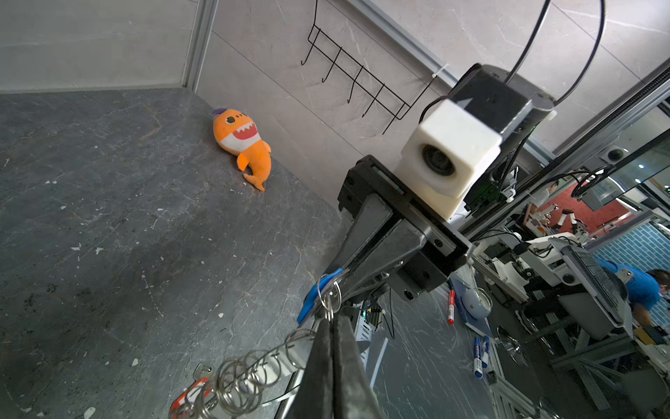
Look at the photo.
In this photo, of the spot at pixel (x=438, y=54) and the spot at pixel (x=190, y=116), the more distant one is the spot at pixel (x=190, y=116).
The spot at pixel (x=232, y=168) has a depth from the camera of 63.9 centimetres.
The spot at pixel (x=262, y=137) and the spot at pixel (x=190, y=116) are 22.6 centimetres apart.
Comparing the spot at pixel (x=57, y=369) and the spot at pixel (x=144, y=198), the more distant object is the spot at pixel (x=144, y=198).
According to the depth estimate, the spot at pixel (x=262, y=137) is 83.6 centimetres from the camera.
